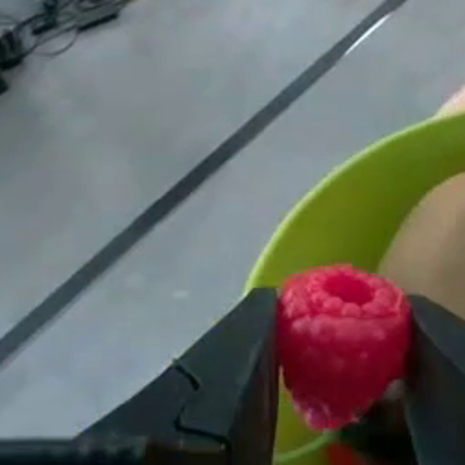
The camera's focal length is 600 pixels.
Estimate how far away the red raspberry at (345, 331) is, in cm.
10.1
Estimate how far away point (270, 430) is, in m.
0.090
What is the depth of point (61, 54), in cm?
253.6
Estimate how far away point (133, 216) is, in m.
1.808
